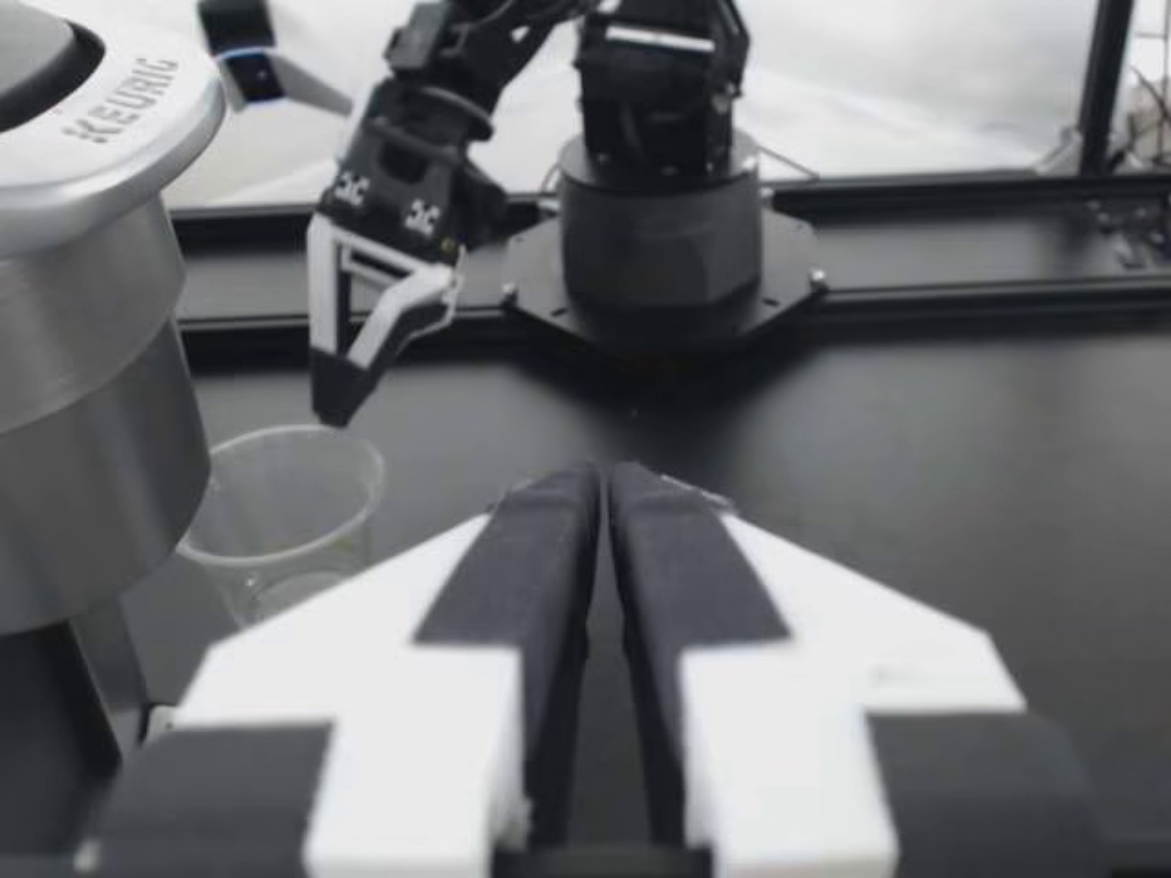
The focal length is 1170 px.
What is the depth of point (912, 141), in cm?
87.9
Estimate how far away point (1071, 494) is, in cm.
55.4
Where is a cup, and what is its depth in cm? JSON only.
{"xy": [279, 535], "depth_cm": 55.0}
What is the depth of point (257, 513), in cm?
53.4
